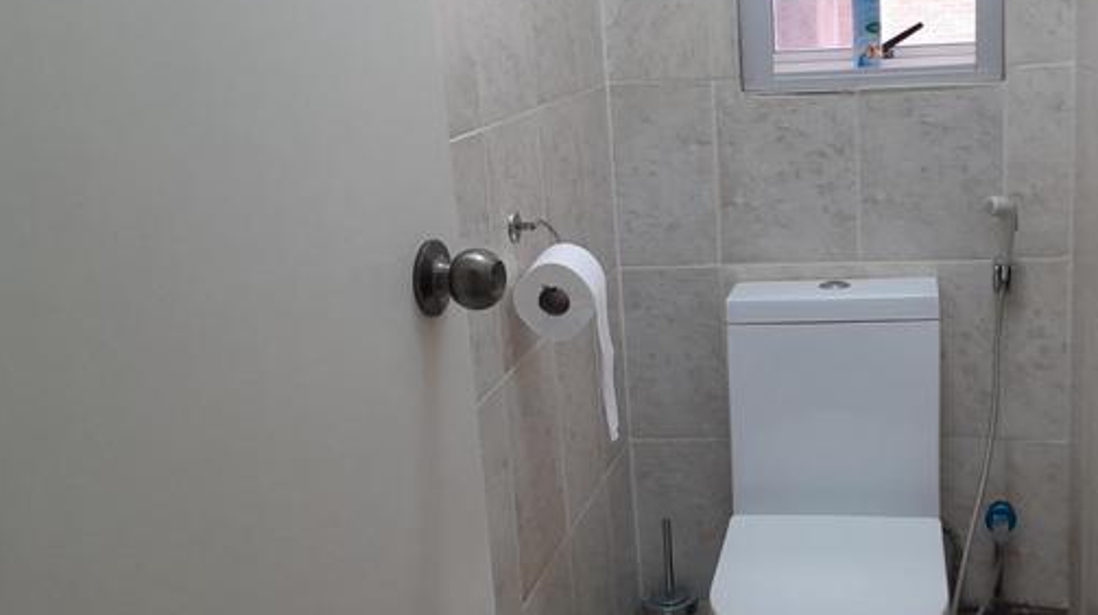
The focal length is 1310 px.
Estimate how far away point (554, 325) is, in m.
1.70
